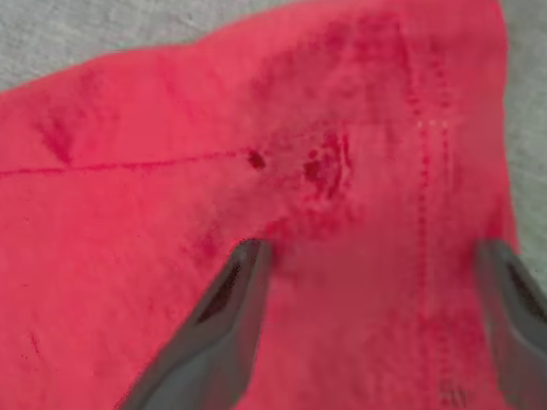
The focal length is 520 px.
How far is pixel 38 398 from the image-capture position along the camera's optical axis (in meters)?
0.13

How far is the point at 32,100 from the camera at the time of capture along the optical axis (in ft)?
0.39

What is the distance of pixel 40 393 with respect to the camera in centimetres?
13.1

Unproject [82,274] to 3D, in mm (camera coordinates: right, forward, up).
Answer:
(-42, 123, -16)

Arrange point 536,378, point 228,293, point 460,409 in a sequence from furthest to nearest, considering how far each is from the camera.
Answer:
point 460,409 → point 228,293 → point 536,378

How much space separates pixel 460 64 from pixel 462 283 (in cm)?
4.6

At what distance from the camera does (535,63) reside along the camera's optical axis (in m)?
0.10

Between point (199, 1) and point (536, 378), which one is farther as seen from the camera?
point (199, 1)

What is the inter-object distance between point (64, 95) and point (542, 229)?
104 millimetres

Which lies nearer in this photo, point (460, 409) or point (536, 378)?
point (536, 378)

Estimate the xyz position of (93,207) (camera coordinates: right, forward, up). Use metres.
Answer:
(-0.038, 0.119, -0.001)

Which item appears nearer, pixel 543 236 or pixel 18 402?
pixel 543 236

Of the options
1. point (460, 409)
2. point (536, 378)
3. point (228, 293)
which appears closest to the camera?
point (536, 378)

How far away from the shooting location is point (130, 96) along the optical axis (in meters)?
0.11

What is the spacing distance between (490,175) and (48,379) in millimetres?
111

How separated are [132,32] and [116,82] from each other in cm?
1.1

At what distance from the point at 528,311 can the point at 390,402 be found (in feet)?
0.16

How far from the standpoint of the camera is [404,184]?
0.342 ft

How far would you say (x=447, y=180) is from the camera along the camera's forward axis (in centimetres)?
10.3

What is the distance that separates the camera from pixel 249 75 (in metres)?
0.11

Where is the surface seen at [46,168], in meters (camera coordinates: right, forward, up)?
(-0.047, 0.119, 0.008)

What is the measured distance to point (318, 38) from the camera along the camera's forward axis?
0.10 meters

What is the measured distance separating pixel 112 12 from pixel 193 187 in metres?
0.04
